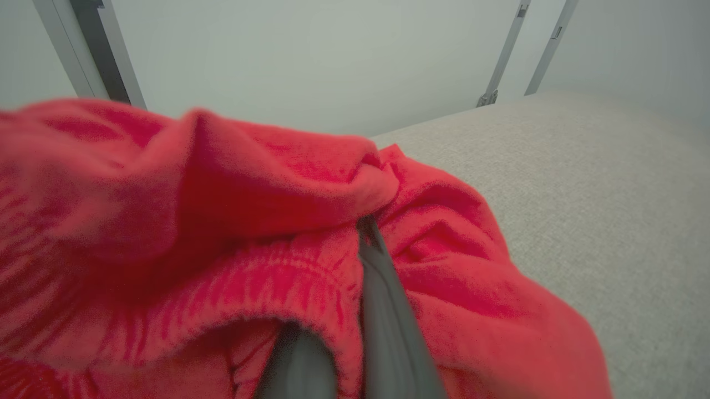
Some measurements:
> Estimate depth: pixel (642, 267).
18.6 centimeters
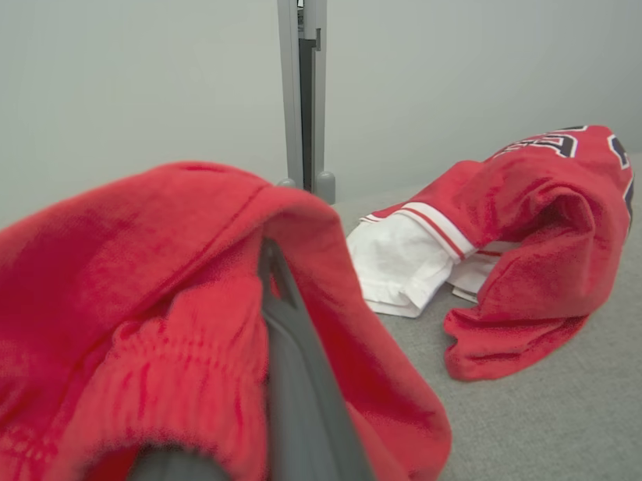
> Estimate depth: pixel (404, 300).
31.3 centimeters
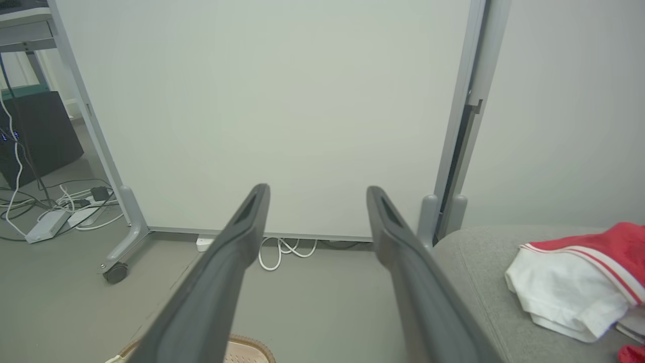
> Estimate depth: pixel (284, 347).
57.1 centimeters
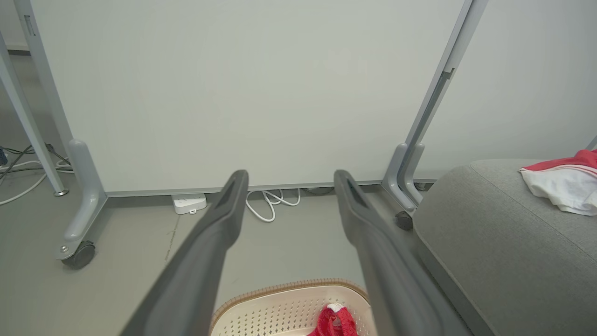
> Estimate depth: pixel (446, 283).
52.7 centimeters
